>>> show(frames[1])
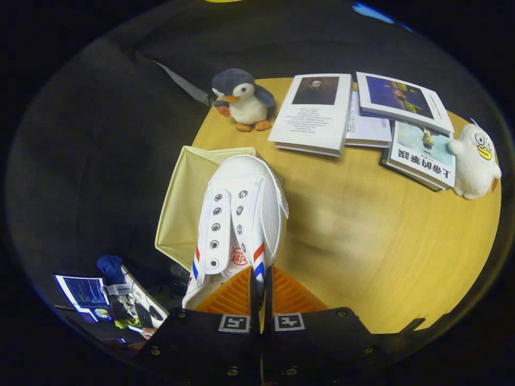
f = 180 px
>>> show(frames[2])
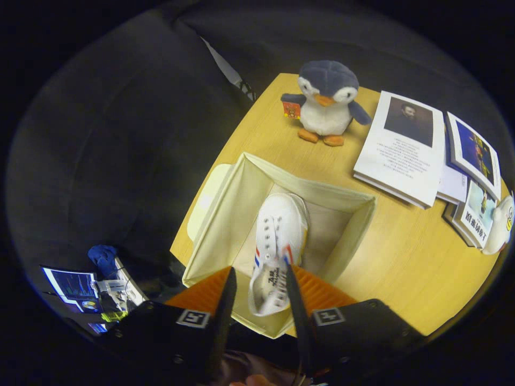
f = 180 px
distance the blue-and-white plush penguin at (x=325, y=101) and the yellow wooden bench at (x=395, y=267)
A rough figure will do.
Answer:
Around 397 mm
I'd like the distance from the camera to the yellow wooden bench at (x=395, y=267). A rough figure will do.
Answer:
Around 251 mm
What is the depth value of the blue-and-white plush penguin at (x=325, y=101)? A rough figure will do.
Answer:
Around 235 mm
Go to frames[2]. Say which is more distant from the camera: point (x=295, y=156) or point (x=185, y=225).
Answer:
Point (x=185, y=225)
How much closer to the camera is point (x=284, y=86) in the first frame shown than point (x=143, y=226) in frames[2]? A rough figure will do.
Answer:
280 mm
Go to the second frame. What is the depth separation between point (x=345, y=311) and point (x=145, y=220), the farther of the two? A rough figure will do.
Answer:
Around 724 mm
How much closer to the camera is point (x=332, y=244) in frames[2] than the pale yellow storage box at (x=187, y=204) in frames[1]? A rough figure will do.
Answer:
95 mm
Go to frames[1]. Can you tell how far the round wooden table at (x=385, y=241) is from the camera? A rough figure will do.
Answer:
Around 291 mm
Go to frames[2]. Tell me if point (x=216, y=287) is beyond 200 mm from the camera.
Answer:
No
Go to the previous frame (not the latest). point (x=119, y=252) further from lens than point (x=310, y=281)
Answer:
Yes
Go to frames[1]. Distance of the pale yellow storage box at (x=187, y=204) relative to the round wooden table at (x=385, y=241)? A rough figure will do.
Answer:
Around 471 mm
